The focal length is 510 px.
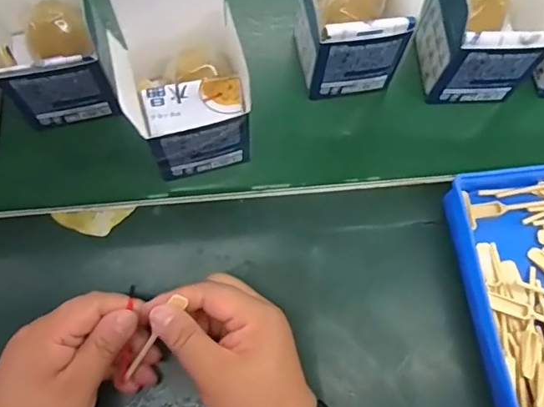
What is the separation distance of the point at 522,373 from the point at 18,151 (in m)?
0.466

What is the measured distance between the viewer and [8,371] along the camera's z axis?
1.070 ft

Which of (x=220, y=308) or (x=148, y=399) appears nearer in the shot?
(x=220, y=308)

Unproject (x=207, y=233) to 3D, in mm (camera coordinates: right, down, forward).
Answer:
(-56, 24, 437)

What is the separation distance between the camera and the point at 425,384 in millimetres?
411

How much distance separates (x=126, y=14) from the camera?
1.165 feet

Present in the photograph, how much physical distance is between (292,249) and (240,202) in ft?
0.204

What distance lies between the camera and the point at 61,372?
0.328 meters

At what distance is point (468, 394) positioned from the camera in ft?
1.341

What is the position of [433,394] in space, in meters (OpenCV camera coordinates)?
(0.125, 0.148, 0.409)

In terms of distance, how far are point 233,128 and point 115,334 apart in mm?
172

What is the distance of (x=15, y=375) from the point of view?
322 millimetres

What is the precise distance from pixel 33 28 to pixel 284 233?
267 millimetres

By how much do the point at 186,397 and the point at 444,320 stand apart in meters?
0.216

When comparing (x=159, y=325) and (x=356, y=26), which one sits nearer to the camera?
(x=159, y=325)

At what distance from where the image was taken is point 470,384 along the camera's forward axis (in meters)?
0.412

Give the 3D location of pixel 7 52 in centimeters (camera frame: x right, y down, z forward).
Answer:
(-21.4, -12.2, 39.6)

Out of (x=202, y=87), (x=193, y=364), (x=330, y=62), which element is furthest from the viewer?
(x=330, y=62)

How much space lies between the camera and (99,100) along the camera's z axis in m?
0.441

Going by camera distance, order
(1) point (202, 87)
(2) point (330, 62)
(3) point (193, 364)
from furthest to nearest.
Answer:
(2) point (330, 62)
(1) point (202, 87)
(3) point (193, 364)

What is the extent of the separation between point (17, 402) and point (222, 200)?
8.37 inches

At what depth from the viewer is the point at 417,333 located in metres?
0.425

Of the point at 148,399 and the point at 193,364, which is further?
the point at 148,399
